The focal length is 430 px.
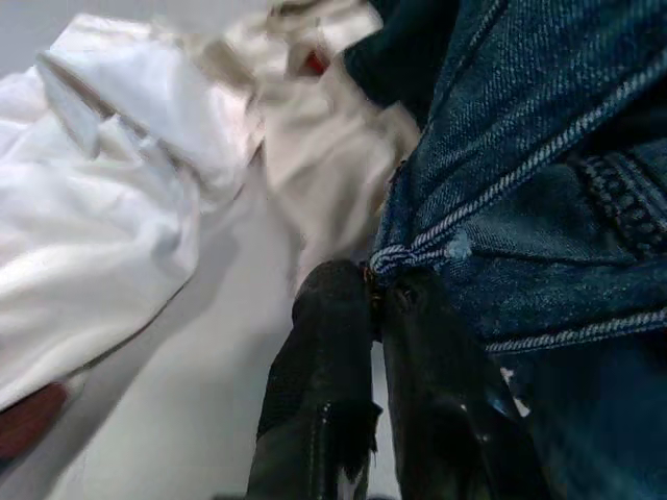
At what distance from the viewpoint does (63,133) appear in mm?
195

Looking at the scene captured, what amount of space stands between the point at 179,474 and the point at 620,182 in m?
0.17

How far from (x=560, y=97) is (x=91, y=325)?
0.17 m

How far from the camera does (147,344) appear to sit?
7.28 inches

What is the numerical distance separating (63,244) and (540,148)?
0.17m

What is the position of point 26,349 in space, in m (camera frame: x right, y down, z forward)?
(-0.111, 0.034, 0.149)

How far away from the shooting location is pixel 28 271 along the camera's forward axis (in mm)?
158

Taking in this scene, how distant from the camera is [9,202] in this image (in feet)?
0.55

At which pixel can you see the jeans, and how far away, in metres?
[417,253], 0.087 metres

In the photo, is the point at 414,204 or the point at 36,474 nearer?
the point at 414,204

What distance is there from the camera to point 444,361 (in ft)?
0.21

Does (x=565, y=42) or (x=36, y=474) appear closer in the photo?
(x=565, y=42)

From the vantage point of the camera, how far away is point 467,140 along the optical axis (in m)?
0.08

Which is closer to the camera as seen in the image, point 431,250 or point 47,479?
point 431,250

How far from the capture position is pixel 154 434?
164 millimetres

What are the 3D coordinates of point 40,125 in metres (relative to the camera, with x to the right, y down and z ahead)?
(-0.145, -0.063, 0.202)

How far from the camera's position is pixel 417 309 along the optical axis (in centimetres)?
7.4
